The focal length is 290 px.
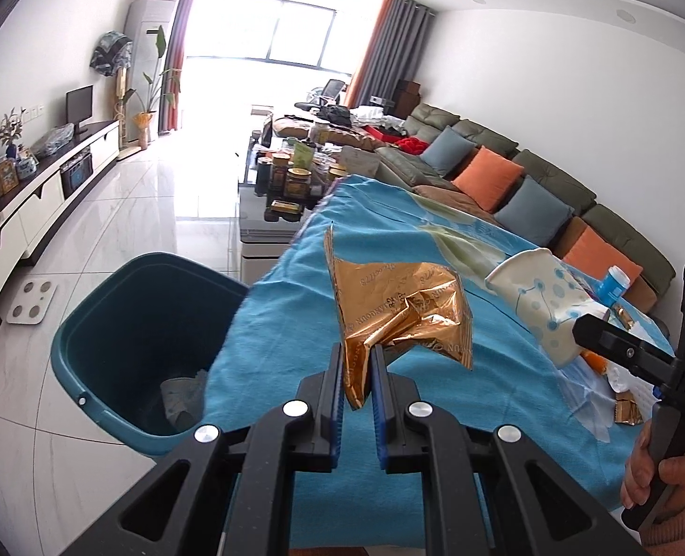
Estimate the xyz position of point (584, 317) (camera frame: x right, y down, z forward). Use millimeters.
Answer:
(137, 22, 121)

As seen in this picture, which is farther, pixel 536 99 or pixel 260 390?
pixel 536 99

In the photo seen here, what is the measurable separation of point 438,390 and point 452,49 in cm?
376.1

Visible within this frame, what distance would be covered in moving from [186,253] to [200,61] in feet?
13.242

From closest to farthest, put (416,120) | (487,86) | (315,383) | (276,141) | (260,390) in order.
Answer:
(315,383) → (260,390) → (276,141) → (487,86) → (416,120)

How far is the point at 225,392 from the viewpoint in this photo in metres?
0.148

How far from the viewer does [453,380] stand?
195mm

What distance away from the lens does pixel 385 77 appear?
3037mm

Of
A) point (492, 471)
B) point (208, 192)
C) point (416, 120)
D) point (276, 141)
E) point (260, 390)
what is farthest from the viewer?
point (416, 120)

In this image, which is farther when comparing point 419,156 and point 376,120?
point 376,120

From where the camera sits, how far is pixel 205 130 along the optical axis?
3.053 metres

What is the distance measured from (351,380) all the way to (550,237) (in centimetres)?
170.9

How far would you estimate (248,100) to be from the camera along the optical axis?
394.0cm

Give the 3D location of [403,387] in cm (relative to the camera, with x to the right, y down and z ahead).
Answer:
(2.0, 3.6, 8.9)

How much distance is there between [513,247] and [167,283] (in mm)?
521

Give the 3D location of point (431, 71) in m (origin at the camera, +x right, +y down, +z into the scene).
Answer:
(1.071, -2.578, 2.803)

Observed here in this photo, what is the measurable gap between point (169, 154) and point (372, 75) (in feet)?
8.401

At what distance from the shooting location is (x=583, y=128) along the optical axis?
1289 millimetres

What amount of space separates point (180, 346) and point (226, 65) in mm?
4910

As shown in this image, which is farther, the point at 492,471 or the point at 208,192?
the point at 208,192

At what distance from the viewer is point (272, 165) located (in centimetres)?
103.8

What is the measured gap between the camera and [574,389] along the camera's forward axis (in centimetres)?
20.5

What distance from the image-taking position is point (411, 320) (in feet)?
0.412
